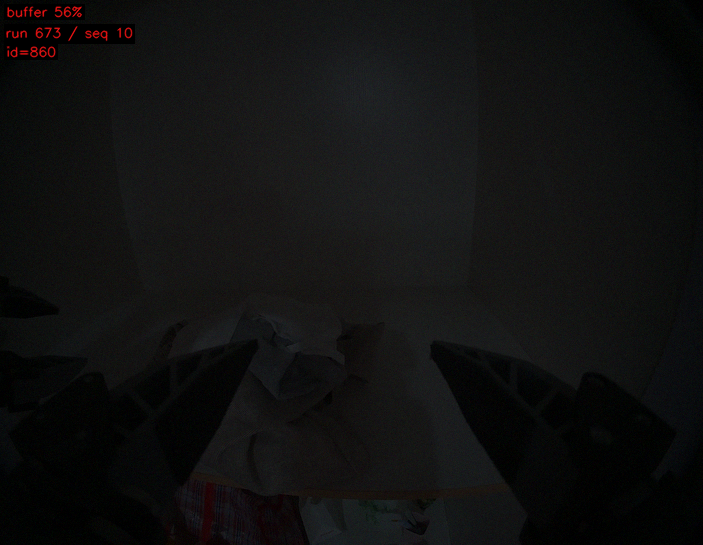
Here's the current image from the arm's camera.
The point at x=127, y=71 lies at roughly 559 millimetres from the camera.
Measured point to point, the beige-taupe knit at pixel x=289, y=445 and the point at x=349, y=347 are 172 millimetres apart.
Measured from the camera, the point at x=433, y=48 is 521 millimetres away.
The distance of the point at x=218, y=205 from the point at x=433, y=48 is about 634 millimetres.
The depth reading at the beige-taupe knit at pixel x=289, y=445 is 221 millimetres.
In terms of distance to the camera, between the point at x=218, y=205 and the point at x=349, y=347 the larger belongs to the point at x=218, y=205.
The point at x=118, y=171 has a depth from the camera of 651 millimetres.
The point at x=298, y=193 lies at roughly 647 millimetres from the camera.
